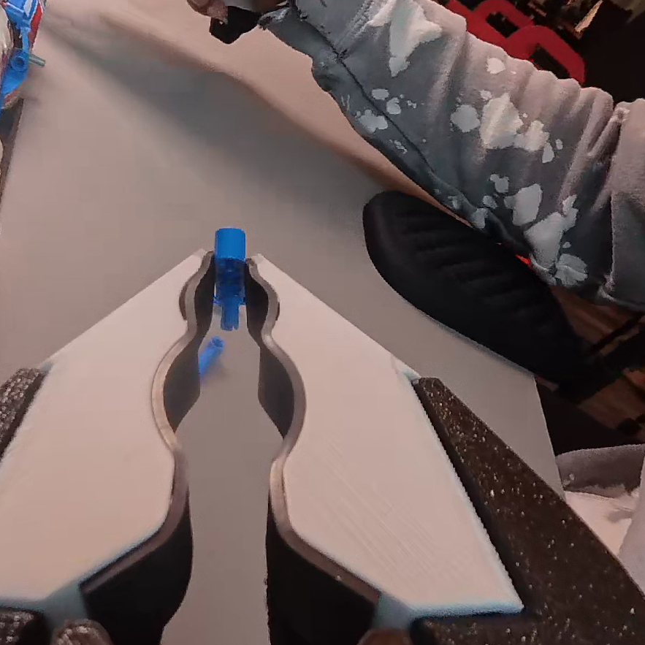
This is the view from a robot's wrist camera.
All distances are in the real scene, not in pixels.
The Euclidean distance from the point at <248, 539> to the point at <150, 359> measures 0.125 m.
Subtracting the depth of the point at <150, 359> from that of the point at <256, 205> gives 0.262 m.
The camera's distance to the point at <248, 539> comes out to 0.200 m.
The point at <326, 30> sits 0.403 m from the camera.
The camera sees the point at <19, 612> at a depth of 0.058 m.
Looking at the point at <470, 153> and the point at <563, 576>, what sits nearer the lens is the point at <563, 576>.
